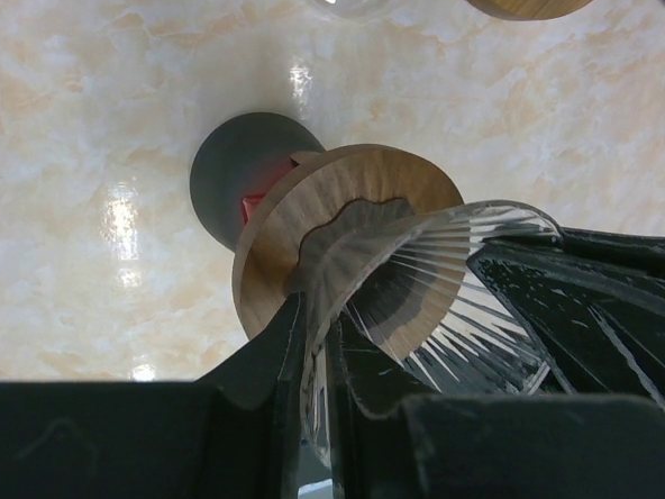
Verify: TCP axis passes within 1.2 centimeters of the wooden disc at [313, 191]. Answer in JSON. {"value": false}
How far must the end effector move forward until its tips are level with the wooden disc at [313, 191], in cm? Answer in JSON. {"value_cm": 2.9}
